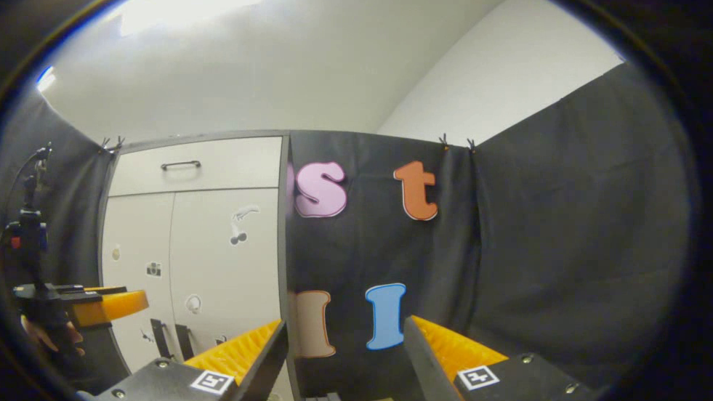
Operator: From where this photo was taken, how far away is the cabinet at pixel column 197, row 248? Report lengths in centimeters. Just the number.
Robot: 41.4
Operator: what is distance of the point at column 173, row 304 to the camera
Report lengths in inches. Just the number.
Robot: 14.1
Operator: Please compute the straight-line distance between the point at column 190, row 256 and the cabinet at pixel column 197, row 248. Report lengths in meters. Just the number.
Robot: 0.027
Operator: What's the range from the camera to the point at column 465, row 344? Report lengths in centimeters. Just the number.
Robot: 9.0
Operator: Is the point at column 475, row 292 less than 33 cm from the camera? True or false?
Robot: false
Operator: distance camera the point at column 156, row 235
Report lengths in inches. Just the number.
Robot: 15.8
